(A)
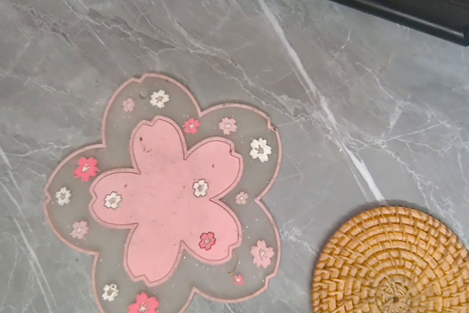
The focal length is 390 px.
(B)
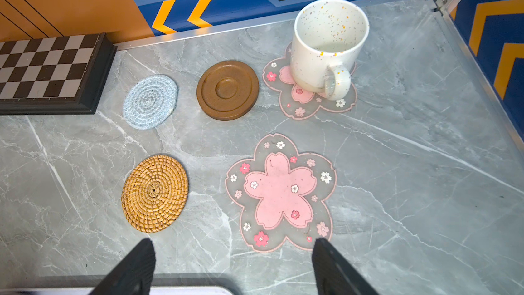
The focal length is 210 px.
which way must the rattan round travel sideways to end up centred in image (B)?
Right
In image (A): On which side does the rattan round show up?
Right
